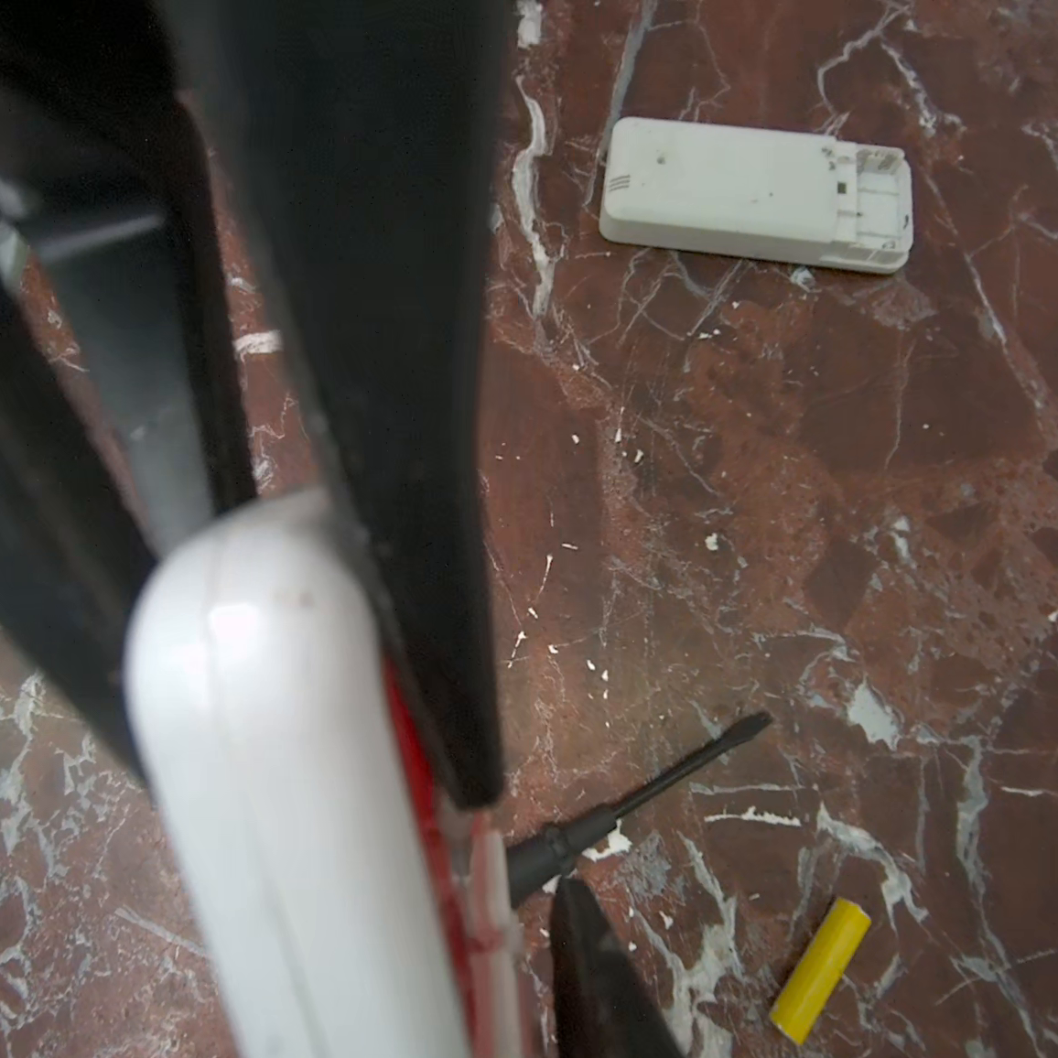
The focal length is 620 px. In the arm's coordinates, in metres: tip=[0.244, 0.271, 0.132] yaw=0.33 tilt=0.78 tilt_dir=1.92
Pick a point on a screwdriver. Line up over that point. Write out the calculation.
Screwdriver: at (545, 856)
Going straight down, the gripper lands at: (458, 831)
Gap right in the picture ≈ 0.028 m
Gap up in the picture ≈ -0.005 m
Picture right, in the arm's axes = (cos(yaw), sin(yaw)) = (cos(0.33), sin(0.33)) = (0.946, 0.324)
Picture up, in the arm's axes = (-sin(yaw), cos(yaw)) = (-0.324, 0.946)
Move = gap right × picture right + gap up × picture up = 0.028 × (0.946, 0.324) + (-0.005) × (-0.324, 0.946) = (0.028, 0.004) m
Goal = tip + move = (0.244, 0.271) + (0.028, 0.004) = (0.272, 0.275) m
Distance to move = √(0.028² + 0.004²) = 0.028 m
Lined up before moving (within 0.02 m)? 0.028 ≥ 0.02, so no
